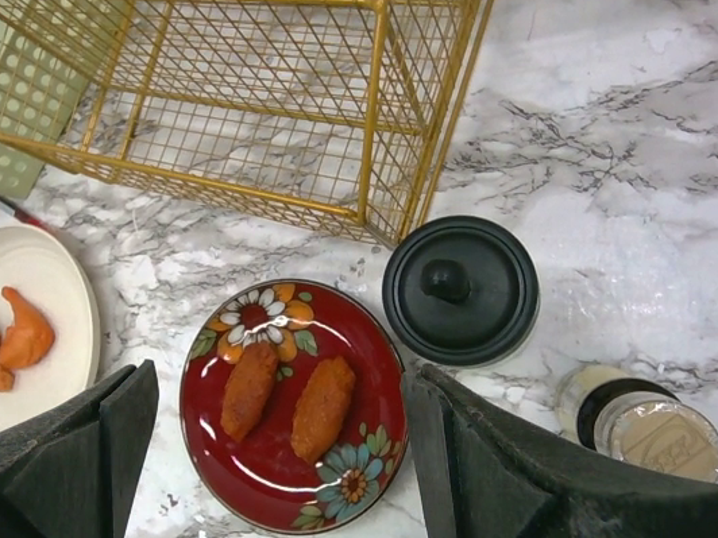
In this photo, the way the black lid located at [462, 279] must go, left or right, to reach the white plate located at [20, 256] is left.
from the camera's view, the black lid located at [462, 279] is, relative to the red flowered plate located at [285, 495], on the right.
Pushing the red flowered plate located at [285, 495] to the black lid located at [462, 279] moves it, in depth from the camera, closer
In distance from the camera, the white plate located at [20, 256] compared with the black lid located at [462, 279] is farther.
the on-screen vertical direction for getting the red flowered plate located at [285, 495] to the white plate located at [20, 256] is up
